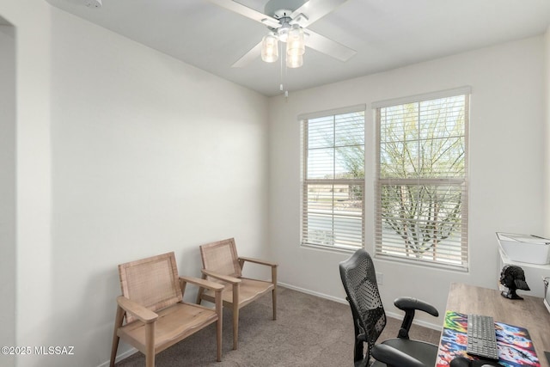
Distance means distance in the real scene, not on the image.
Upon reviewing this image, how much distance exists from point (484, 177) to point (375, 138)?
108 cm

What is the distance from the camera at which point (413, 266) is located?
110 inches

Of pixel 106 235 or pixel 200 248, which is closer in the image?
pixel 106 235

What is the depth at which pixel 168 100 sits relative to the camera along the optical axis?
262 centimetres

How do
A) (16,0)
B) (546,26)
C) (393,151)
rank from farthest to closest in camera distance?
1. (393,151)
2. (546,26)
3. (16,0)

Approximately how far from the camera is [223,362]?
7.16 ft

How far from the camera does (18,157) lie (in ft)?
5.55

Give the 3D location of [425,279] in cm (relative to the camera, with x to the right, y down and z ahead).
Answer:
(151, 97, 273)

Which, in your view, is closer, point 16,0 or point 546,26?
point 16,0

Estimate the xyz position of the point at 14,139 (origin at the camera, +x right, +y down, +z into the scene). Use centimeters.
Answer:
(-162, -27, 168)

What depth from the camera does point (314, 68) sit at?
9.48 ft

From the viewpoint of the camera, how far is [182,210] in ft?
8.97

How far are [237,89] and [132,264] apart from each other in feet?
7.51

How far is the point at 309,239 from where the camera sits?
3611 millimetres

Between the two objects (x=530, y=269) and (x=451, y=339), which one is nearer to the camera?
(x=451, y=339)

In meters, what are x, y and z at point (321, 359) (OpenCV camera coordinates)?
(0.38, 1.44, 2.22)

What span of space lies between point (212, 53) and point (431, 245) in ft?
9.41

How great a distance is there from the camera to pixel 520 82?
230cm

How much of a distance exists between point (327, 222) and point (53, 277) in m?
2.72

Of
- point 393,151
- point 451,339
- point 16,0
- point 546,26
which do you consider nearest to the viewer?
point 451,339

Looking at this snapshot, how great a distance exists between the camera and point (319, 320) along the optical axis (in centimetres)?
285

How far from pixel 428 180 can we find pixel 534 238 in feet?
3.07

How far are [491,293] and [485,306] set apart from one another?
27 cm
